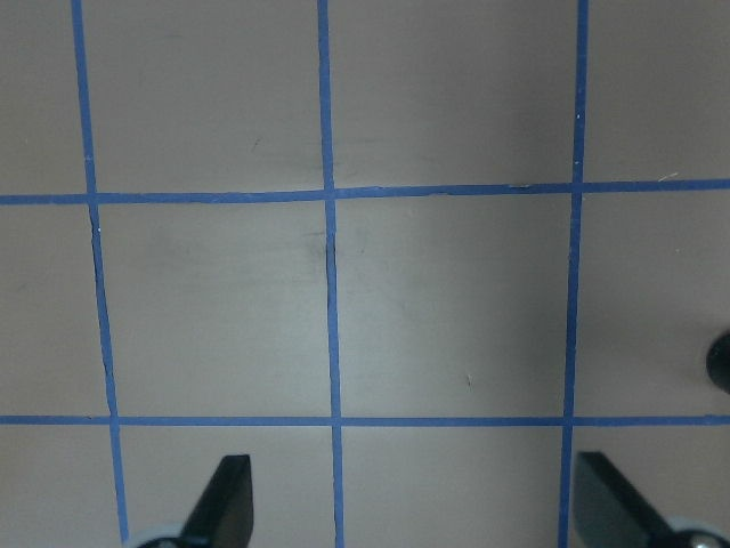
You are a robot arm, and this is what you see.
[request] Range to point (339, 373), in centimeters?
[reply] Around 55.1 centimeters
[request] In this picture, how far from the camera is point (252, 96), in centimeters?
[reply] Around 51.4 centimeters
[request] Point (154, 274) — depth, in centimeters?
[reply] Around 54.5 centimeters
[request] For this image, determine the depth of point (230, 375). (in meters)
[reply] Around 0.557 meters
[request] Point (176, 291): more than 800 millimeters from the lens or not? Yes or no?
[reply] No
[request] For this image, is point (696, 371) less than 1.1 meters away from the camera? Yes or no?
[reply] Yes
